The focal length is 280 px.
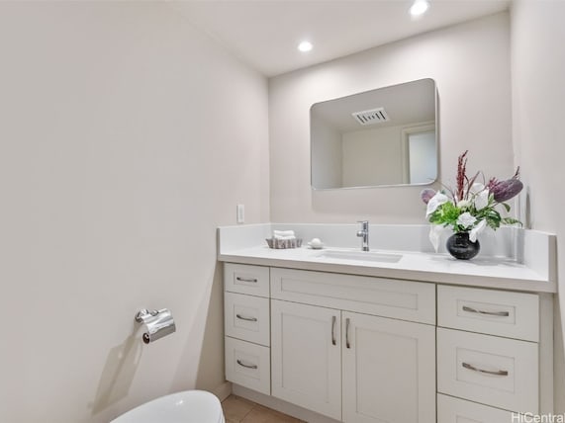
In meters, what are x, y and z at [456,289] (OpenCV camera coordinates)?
(0.69, 0.31, 1.14)

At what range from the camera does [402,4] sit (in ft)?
4.83

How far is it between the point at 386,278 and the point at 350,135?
1065 mm

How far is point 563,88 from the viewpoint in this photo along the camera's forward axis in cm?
89

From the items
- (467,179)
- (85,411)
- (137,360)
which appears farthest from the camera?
(467,179)

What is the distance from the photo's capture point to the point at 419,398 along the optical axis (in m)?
1.21

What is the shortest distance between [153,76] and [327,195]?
1.28 meters

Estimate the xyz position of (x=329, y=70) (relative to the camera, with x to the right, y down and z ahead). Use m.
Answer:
(0.32, -0.99, 2.01)

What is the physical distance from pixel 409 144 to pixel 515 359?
120 cm

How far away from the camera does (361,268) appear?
1.30 meters

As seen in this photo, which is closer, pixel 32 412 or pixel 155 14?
pixel 32 412

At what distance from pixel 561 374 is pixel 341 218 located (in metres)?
1.25

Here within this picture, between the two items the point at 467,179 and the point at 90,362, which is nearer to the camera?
the point at 90,362

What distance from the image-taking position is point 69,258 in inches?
40.2

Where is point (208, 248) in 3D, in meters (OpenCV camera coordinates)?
(-0.43, 0.22, 1.65)

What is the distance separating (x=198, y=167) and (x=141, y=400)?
1.16 meters

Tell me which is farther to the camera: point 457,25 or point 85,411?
point 457,25

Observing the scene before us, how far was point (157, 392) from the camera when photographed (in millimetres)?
1343

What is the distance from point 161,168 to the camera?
137 centimetres

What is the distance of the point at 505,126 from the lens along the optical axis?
61.1 inches

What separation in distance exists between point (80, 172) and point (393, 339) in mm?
1447

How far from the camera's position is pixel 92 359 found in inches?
42.8

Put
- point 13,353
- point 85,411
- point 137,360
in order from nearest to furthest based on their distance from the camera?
1. point 13,353
2. point 85,411
3. point 137,360
